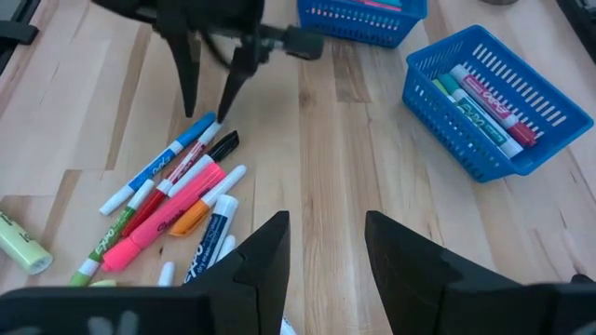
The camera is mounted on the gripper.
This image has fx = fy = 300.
> Is the green cap at x=445, y=78's center x pixel coordinate less than the green-and-white marker at x=88, y=273's?
no
> If the left and right halves of the photo were swapped, would the white-and-blue marker at x=196, y=130 end up in the right half?
yes
> If someone named the wrong side of the green cap at x=445, y=78 for the white-and-blue marker at x=196, y=130 from the camera's view, which side would a correction say: right or left?
left
> If a background remover erased everything farther away than the nearer of the green-and-white marker at x=88, y=273 and the green cap at x=445, y=78, would the green-and-white marker at x=88, y=273 be erased?
no
> If the screen darkens row by row starting at the top, which of the green cap at x=445, y=78 or the green-and-white marker at x=88, y=273 goes dark first?
the green cap
> If the photo were read like a map with north at the top, which of the green-and-white marker at x=88, y=273 or the green cap at x=445, y=78 would be further south?
the green-and-white marker
